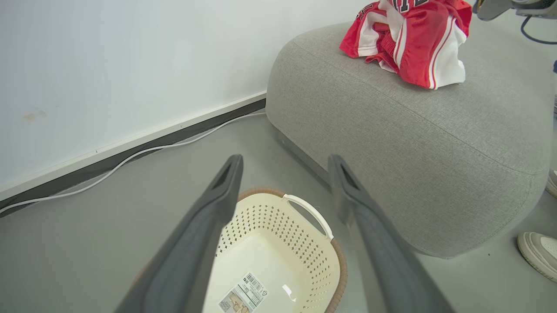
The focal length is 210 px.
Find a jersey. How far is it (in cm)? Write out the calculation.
Location: (407, 34)
Edges: (347, 33), (459, 45)
Span in pixels = √((459 − 347)² + (45 − 33)²) = 113 px
Actual span ≈ 18.2 cm
Depth = focal length × actual span / span in pixels = 210 × 18.2 / 113 = 33.8 cm
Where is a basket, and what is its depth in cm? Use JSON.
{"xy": [279, 273], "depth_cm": 41.7}
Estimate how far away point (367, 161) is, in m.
0.385
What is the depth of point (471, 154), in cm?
28.6
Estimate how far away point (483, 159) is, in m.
0.278
